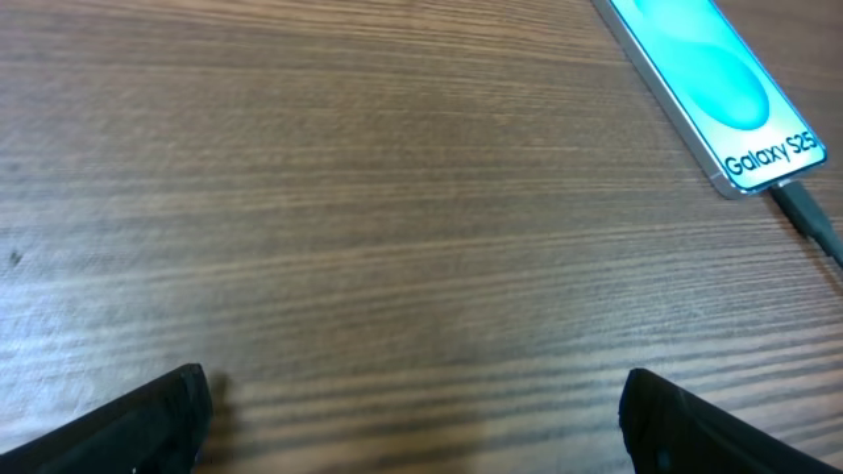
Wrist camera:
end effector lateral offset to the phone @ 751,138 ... right by 14 centimeters
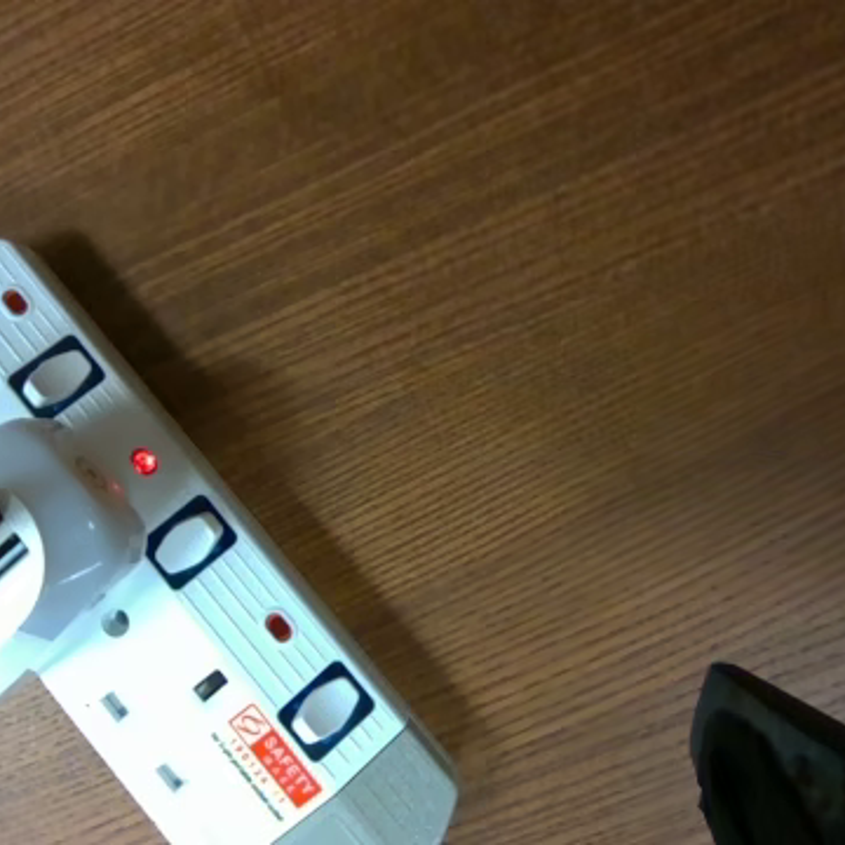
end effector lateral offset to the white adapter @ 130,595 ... left by 5 centimeters
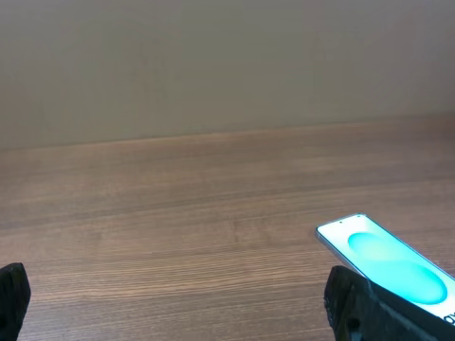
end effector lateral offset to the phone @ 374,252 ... right by 19 centimeters
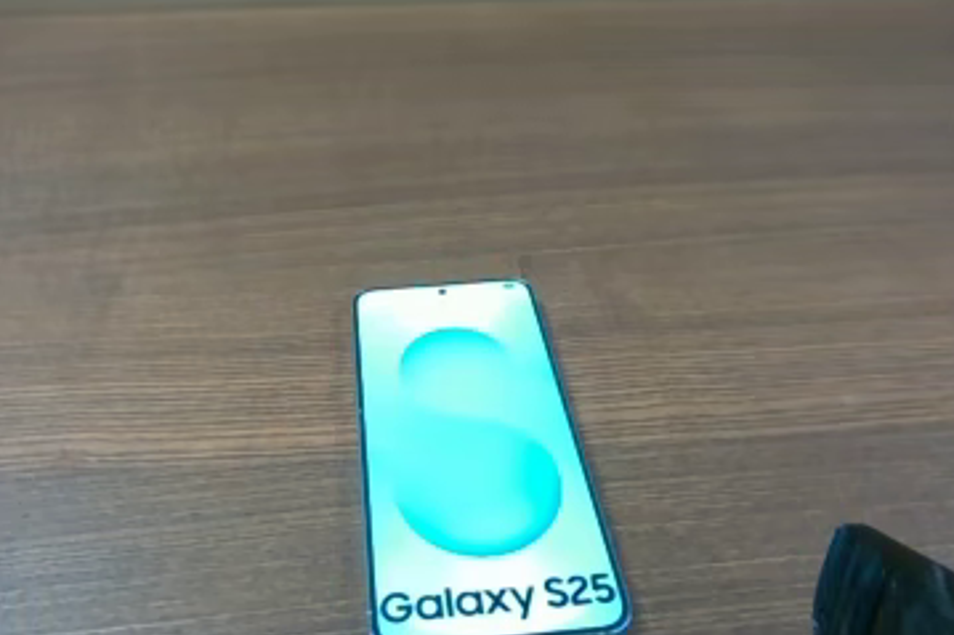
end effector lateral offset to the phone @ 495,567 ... right by 2 centimeters
